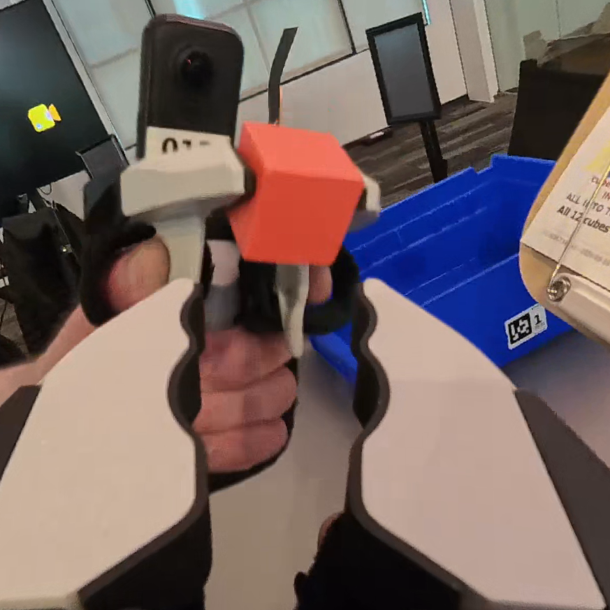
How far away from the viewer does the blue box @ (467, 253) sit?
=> Approximately 66.2 centimetres
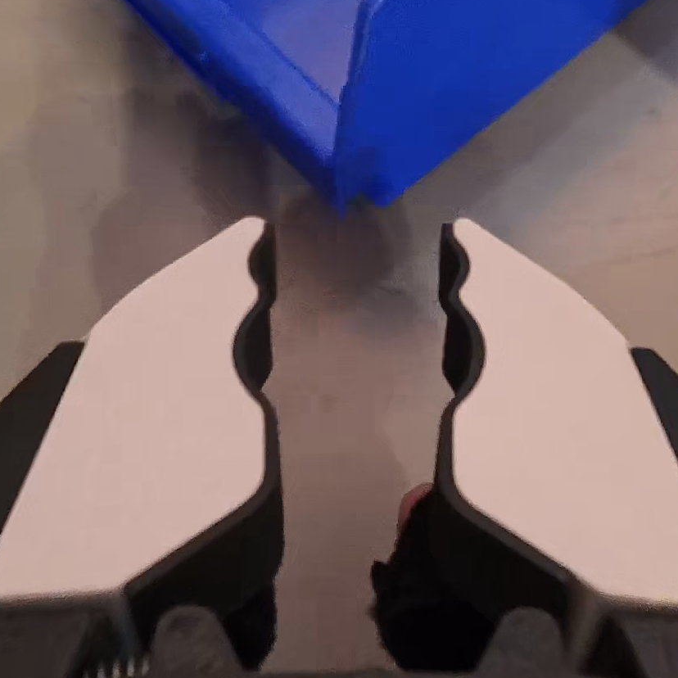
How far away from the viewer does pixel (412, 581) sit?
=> Approximately 18.1 centimetres
